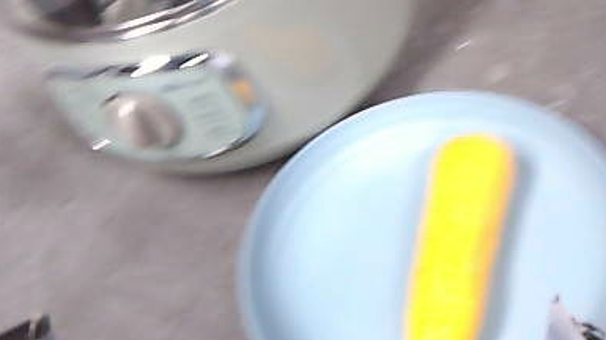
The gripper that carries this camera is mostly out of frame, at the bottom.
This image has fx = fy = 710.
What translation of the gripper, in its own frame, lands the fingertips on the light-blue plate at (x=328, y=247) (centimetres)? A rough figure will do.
1 right, 10 down and 25 forward
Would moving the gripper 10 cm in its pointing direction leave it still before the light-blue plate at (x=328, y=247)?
yes
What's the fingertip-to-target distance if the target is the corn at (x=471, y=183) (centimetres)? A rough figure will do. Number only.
23
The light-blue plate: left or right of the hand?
right
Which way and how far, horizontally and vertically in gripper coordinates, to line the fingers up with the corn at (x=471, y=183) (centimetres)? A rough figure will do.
8 right and 5 down
